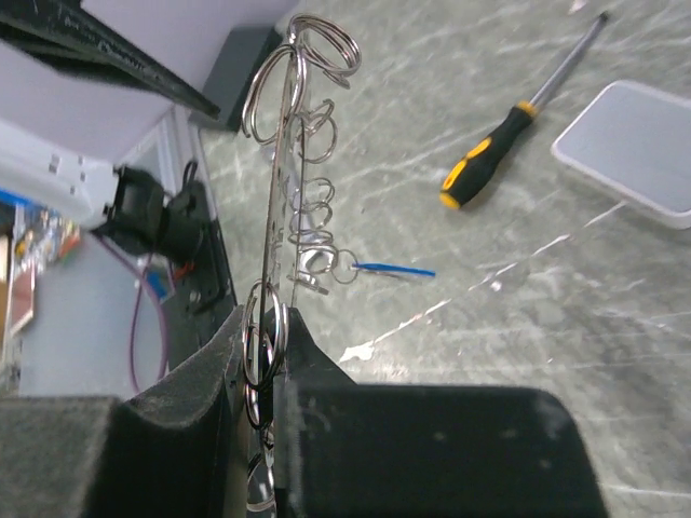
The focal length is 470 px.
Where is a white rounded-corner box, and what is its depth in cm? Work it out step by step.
Position in the image: (650, 142)
Endpoints: (623, 197), (686, 99)
Size in the image = sqrt((686 - 623)^2 + (197 - 99)^2) = 117 px
Actual size: about 7.6 cm
Depth = focal length * actual size / size in the image = 470 * 7.6 / 117 = 30.5 cm
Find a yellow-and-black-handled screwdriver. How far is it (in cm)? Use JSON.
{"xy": [472, 173], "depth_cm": 38.6}
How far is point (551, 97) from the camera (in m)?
0.393
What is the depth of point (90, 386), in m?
0.678
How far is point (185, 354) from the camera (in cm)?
56.4
